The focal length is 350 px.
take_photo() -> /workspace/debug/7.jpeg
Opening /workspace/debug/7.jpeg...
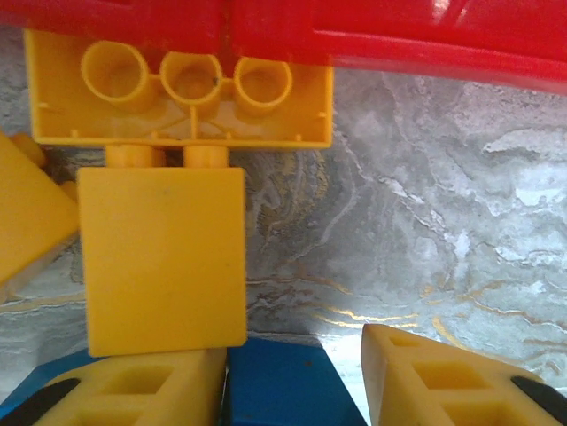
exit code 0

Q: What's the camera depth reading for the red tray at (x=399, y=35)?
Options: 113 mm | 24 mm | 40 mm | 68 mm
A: 68 mm
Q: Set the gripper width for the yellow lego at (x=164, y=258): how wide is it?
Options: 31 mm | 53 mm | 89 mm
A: 31 mm
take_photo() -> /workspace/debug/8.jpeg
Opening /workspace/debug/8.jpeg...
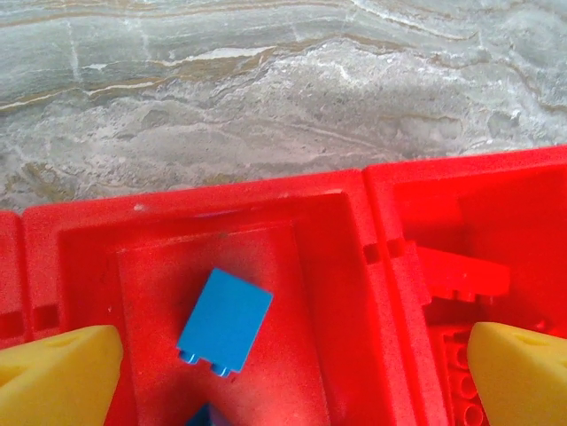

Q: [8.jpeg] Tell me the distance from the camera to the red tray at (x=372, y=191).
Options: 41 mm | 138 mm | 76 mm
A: 138 mm
